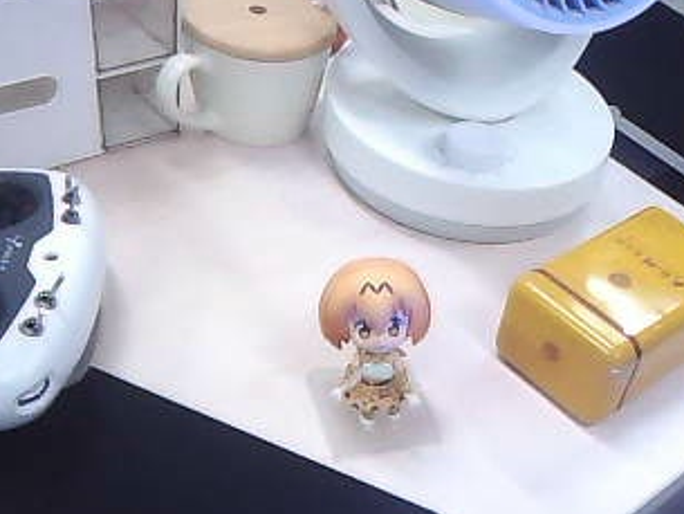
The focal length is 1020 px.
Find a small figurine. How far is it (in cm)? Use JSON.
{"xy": [375, 308], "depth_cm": 48.9}
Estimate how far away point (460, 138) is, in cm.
65.7
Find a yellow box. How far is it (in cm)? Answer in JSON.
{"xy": [631, 304], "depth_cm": 57.0}
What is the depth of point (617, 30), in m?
1.986
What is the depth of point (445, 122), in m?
0.673
